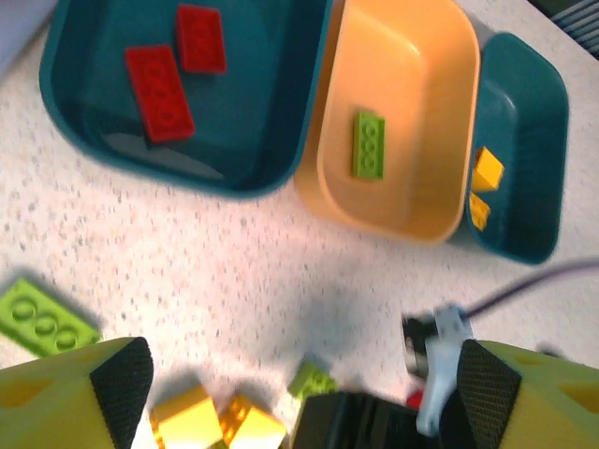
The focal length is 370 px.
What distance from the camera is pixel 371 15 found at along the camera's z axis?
37.2cm

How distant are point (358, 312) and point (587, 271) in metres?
0.446

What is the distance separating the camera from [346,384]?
35.2cm

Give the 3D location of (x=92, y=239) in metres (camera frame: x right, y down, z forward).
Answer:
(-0.148, 0.011, 0.259)

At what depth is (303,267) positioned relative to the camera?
1.105 ft

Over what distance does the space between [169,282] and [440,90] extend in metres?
0.337

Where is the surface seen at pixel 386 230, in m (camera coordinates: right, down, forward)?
(0.071, 0.005, 0.300)

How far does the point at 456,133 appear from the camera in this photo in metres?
0.364

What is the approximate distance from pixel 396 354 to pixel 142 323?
0.254 meters

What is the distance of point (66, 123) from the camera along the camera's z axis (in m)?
0.198

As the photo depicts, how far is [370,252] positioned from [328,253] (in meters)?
0.049

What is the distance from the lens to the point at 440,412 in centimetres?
21.1

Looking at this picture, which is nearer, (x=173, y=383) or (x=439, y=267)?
(x=173, y=383)

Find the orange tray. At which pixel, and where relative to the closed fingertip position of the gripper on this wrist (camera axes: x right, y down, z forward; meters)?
[412, 75], offset (0.125, -0.201, 0.313)

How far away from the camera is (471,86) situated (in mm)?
363

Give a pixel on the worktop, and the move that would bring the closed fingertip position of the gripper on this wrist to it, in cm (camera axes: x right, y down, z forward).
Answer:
(187, 262), offset (-9.0, -0.4, 19.6)

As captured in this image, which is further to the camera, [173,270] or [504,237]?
[504,237]

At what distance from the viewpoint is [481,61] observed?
0.394 metres

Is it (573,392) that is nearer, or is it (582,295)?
(573,392)
